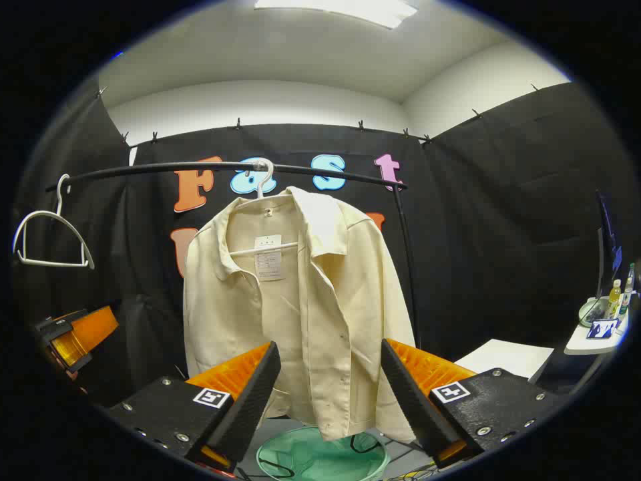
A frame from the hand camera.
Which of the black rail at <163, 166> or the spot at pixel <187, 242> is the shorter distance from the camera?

black rail at <163, 166>

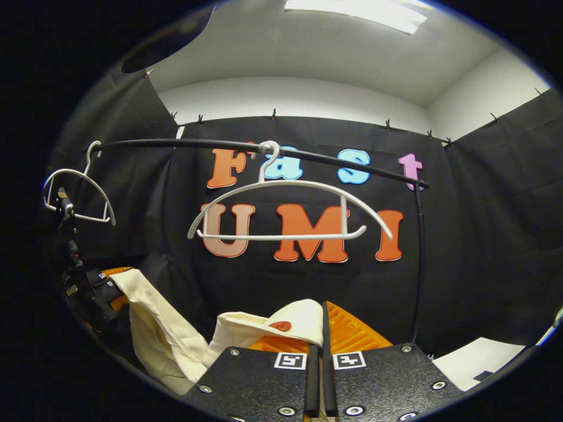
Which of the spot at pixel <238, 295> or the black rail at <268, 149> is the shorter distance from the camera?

black rail at <268, 149>

